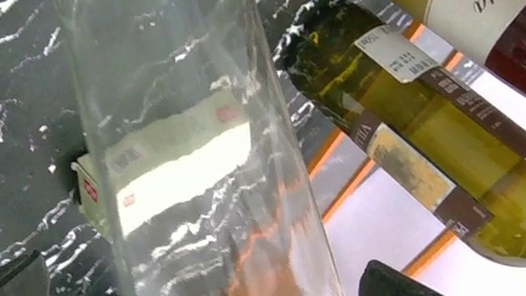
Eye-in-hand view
Q: Seen from the wrist camera, if the arm fetches the wine bottle @ (498,188) and brings it back to the gripper's starting point, is the trip out a move to the left?
A: No.
Q: Suppose the wine bottle @ (498,188) were carried across to the other side of the gripper. Would the gripper then be to the left of it, as the camera sees it?
A: No.
